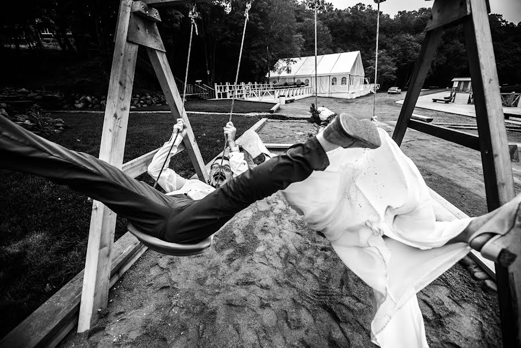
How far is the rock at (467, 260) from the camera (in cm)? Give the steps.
Opposite edges: (466, 255), (475, 264)
Actual size ≈ 12.6 cm
Size in the image = √((475 − 466)² + (264 − 255)²) = 13 px
Focal length ≈ 250 px
Distance = focal length × actual size / size in the image = 250 × 12.6 / 13 = 242.3 cm
